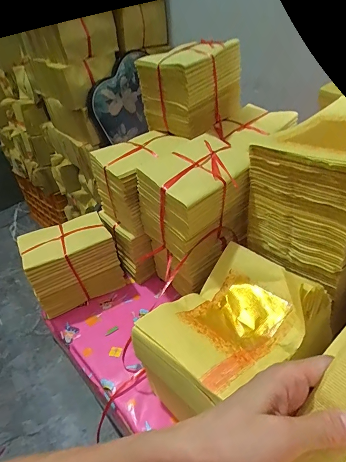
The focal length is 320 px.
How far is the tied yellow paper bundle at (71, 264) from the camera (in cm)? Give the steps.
Endpoints: (27, 279), (113, 240)
Physical size ≈ 18.8 cm
Size in pixels = √((113 - 27)² + (279 - 240)²) = 94 px
Distance from the camera = focal length · physical size / size in pixels = 320 · 18.8 / 94 = 64.0 cm
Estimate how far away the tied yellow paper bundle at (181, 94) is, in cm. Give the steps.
Endpoints: (140, 88), (240, 88)
Physical size ≈ 18.9 cm
Size in pixels = 240 - 140 = 100 px
Distance from the camera = focal length · physical size / size in pixels = 320 · 18.9 / 100 = 60.5 cm
